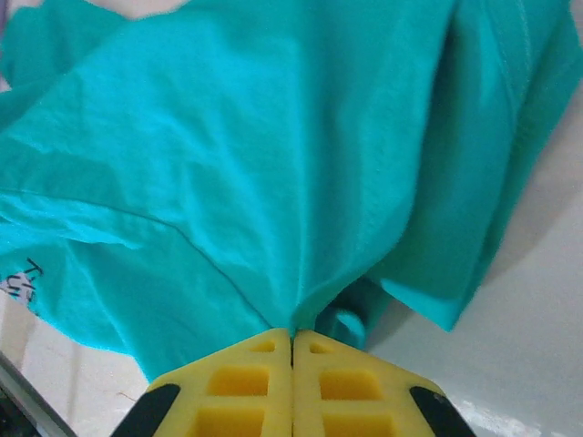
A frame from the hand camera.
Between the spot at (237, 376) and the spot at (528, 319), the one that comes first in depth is the spot at (237, 376).
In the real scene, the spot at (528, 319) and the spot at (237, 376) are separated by 9 centimetres, point to point.
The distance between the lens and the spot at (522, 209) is 11 centimetres.
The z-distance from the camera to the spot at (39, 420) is 35 centimetres.
